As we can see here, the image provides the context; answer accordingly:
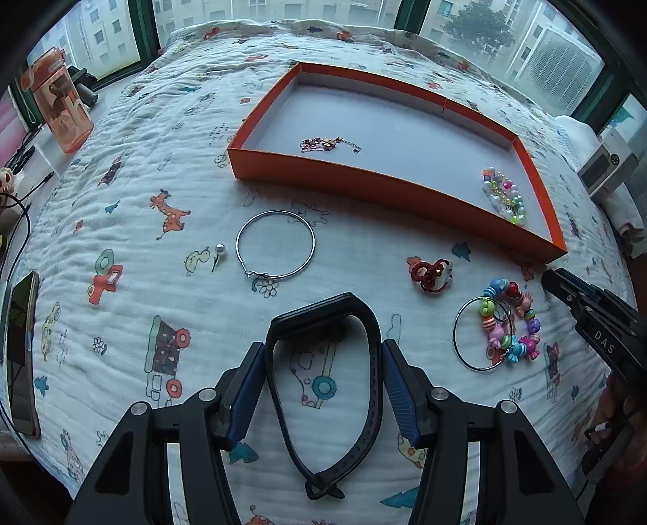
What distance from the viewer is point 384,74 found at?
0.896ft

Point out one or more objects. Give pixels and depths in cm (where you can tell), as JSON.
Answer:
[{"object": "orange tray", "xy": [347, 181], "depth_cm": 15.5}, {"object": "phone", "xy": [22, 355]}, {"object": "orange bottle", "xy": [60, 105]}, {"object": "thin chain", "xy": [327, 144]}, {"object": "silver hoop", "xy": [275, 244]}, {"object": "red ring", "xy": [428, 275]}]

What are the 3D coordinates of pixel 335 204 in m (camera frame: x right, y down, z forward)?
(0.008, -0.054, 0.169)

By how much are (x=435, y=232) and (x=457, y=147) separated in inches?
5.43

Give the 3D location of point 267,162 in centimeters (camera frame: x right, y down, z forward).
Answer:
(-3.8, -7.9, 15.0)

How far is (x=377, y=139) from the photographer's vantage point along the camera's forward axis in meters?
0.202

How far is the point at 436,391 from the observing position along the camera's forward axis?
2.99 inches

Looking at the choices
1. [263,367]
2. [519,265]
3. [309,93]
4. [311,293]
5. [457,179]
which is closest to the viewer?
[263,367]

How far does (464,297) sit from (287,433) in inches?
5.58

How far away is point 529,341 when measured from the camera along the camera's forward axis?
0.455 ft

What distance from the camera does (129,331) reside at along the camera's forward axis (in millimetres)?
122

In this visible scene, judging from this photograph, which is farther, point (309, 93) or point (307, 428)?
point (309, 93)

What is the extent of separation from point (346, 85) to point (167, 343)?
320 millimetres

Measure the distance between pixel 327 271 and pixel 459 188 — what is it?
15.2cm

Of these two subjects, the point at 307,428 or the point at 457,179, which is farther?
the point at 457,179

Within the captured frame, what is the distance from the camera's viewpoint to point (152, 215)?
15.3 cm

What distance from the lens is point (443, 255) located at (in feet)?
0.538

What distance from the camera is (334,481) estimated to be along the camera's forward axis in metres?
0.097
